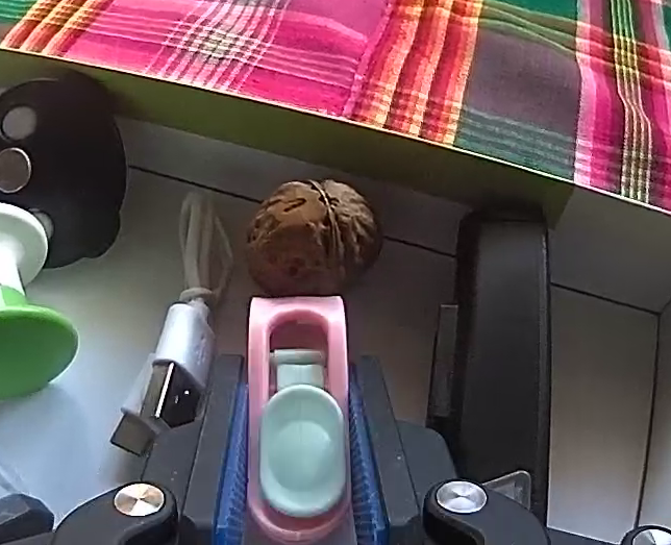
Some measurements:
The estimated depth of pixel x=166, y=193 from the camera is 15.7 cm.
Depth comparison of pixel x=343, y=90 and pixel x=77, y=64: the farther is pixel x=343, y=90.
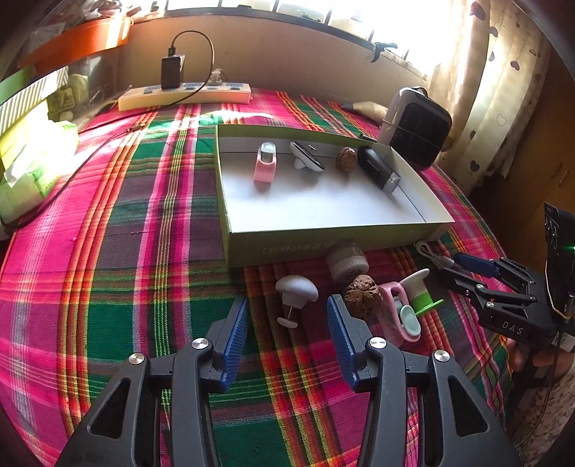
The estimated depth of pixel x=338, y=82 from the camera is 48.8 cm.
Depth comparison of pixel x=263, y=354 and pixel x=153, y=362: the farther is pixel x=263, y=354.
